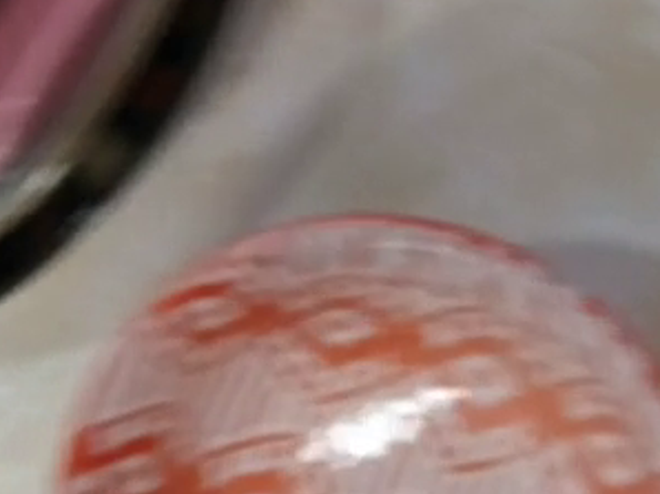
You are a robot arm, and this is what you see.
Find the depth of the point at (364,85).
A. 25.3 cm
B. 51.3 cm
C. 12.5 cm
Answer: A
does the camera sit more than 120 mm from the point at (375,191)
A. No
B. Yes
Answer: B
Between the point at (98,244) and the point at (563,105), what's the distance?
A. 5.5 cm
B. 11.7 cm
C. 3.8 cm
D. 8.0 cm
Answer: B
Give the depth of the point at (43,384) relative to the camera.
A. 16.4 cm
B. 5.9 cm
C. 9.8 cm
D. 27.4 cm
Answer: D
